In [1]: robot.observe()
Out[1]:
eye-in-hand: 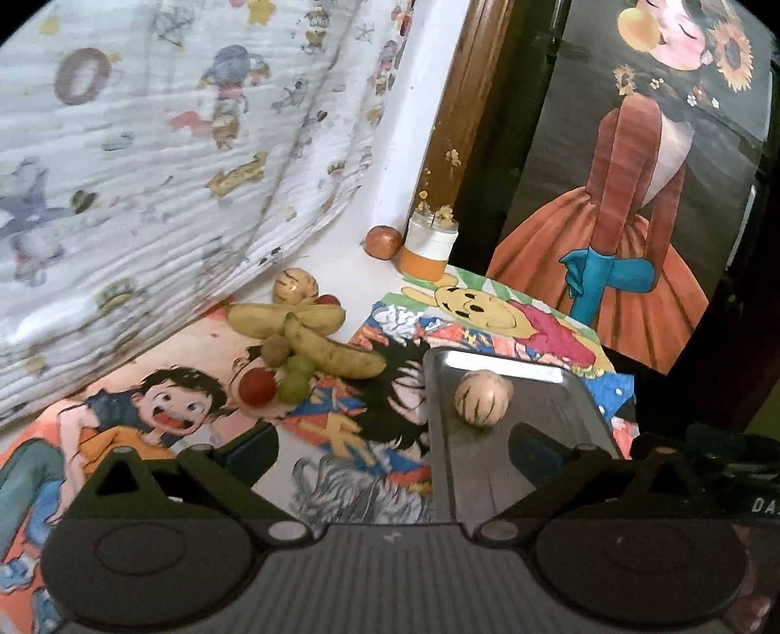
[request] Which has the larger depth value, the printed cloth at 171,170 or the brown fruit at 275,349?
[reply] The brown fruit
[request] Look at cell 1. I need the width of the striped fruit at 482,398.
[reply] 49 millimetres
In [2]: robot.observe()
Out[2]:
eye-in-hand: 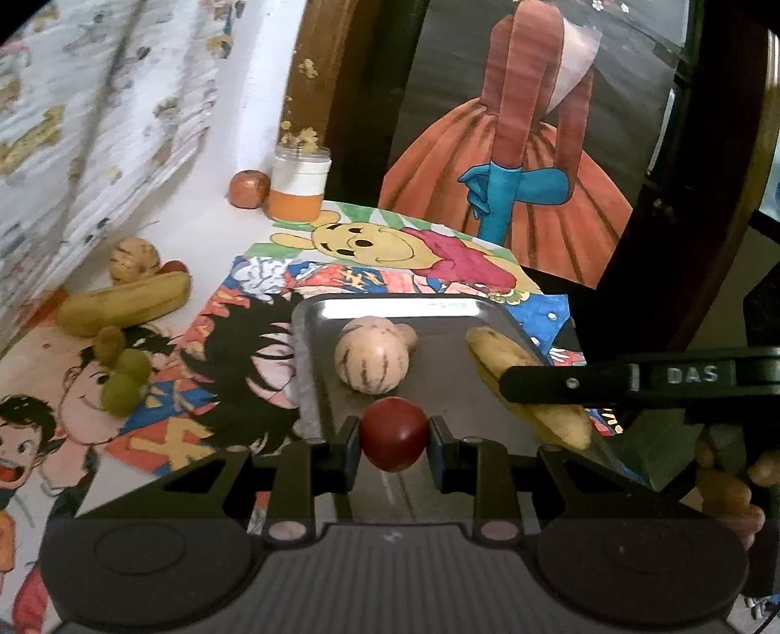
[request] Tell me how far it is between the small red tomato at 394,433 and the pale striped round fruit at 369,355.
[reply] 97 millimetres
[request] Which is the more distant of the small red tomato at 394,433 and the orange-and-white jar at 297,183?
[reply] The orange-and-white jar
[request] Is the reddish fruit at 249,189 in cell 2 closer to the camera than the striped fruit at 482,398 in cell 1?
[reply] Nope
